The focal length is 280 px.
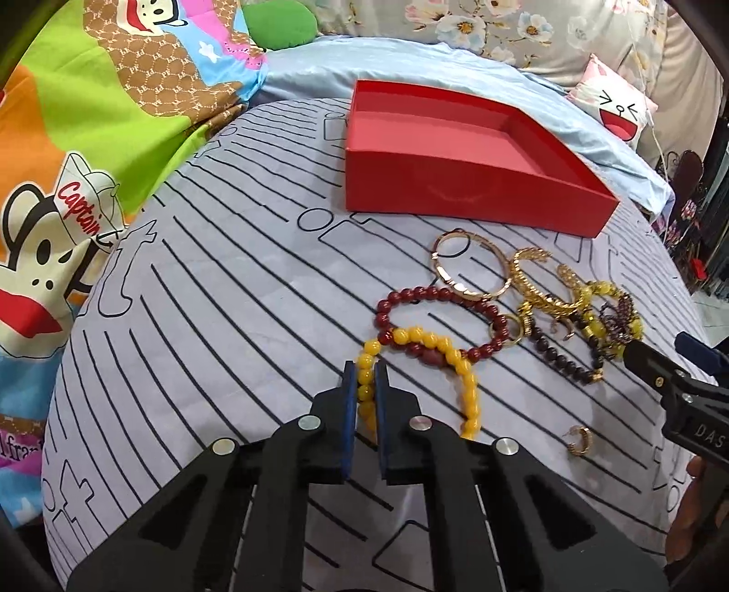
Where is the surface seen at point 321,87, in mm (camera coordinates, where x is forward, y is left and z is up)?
(410, 79, 386)

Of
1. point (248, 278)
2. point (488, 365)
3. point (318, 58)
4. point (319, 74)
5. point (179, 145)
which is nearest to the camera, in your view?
point (488, 365)

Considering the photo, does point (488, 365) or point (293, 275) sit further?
point (293, 275)

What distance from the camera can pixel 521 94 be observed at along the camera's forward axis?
48.8 centimetres

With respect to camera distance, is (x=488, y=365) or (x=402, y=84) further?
(x=402, y=84)

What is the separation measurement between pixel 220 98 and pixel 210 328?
14.86 inches

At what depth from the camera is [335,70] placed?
39.4 cm

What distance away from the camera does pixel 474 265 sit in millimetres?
174

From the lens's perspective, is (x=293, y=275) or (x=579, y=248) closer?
(x=293, y=275)

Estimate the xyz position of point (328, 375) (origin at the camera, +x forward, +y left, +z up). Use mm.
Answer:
(130, 17, -38)

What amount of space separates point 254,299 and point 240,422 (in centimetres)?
6.9

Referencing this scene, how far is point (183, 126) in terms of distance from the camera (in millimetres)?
255

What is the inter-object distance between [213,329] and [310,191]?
131 millimetres

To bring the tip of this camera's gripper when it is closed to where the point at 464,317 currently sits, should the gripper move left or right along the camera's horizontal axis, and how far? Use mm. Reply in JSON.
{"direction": "right", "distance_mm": 57}

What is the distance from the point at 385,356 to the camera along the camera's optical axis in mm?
137

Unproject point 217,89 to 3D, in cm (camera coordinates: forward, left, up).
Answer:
(30.8, 23.4, 32.9)

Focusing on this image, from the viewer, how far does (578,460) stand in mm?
101

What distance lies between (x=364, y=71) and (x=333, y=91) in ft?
0.230

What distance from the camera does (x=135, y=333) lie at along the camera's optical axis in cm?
13.0

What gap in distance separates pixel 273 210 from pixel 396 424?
0.570 ft

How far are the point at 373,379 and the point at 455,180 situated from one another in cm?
13.4

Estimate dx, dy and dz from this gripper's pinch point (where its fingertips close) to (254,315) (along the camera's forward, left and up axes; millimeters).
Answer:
(15, 60, 24)

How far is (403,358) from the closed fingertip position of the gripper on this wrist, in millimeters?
21

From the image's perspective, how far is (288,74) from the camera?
39.2cm

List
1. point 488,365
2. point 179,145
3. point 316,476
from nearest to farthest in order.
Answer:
1. point 316,476
2. point 488,365
3. point 179,145

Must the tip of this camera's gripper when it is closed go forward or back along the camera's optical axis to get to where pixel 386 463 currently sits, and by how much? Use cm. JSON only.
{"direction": "back", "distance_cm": 6.5}

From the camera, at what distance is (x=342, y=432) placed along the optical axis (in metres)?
0.076
